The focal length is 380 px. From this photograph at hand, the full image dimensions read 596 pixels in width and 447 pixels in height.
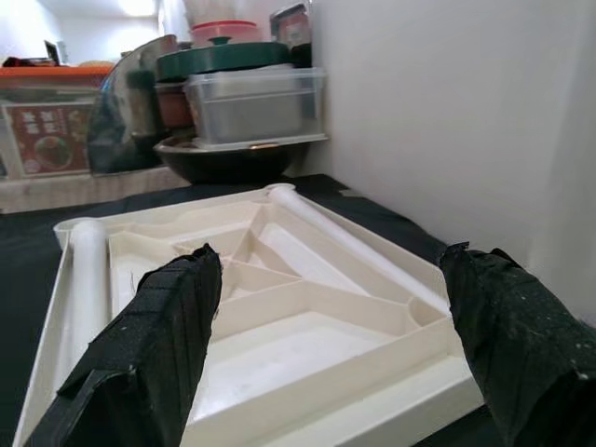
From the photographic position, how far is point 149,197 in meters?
0.76

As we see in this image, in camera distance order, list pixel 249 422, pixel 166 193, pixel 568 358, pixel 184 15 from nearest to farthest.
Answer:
pixel 568 358 < pixel 249 422 < pixel 166 193 < pixel 184 15

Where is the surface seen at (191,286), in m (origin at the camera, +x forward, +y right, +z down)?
(0.086, -0.025, 0.015)

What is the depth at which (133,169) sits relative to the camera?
105.1 cm

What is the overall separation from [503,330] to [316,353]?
23.7 cm

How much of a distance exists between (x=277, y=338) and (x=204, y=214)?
0.29 metres

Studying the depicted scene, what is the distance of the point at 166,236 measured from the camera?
501 millimetres

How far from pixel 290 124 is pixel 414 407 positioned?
0.68 meters

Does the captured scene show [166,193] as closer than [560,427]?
No

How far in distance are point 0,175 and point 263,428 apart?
3.687 feet

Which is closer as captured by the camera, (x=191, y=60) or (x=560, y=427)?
(x=560, y=427)

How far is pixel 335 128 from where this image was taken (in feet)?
2.62

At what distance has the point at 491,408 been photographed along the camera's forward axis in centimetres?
8.1

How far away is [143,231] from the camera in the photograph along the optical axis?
0.51 meters

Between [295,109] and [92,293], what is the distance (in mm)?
575

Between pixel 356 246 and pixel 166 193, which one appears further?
pixel 166 193

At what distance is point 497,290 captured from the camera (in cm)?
8.0

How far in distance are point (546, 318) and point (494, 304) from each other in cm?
1.1

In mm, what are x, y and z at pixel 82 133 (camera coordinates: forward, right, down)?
(1007, -580, -229)

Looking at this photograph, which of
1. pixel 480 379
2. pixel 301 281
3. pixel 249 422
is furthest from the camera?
pixel 301 281

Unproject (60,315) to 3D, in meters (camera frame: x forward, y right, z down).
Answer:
(0.331, -0.210, 0.084)

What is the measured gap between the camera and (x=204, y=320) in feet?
0.30

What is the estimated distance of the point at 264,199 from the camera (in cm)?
60.3
